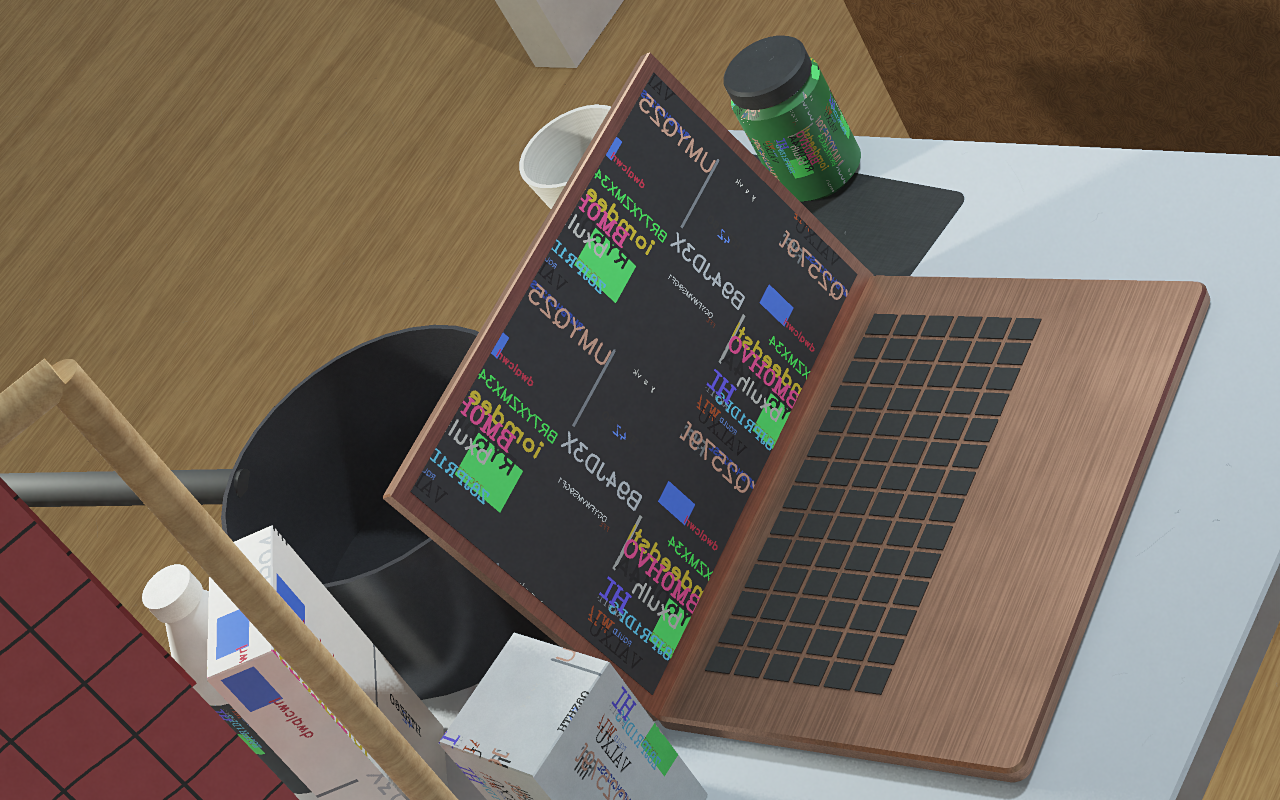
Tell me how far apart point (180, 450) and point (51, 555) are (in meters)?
2.21

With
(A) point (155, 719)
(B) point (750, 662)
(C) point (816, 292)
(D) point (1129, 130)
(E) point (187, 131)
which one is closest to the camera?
(A) point (155, 719)

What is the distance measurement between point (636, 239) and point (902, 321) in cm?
18.0

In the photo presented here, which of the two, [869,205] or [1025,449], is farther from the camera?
[869,205]

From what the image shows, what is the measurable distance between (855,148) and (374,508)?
1.280 feet

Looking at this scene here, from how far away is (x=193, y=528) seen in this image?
98.2 cm

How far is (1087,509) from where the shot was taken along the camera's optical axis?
1.25 metres

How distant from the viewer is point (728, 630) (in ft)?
4.29

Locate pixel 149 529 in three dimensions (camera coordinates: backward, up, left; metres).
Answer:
(-3.043, -0.167, 0.633)

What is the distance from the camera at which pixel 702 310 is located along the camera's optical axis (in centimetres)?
136.4

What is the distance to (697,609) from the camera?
1320mm

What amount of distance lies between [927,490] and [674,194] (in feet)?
0.74

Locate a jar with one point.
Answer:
(792, 117)

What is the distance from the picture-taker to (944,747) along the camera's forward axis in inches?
46.93

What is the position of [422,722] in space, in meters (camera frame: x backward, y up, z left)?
(-1.343, -0.184, 0.124)

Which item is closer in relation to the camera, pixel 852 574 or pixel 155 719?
pixel 155 719

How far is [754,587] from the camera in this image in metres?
1.32

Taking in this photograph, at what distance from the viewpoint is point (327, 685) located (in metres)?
1.05
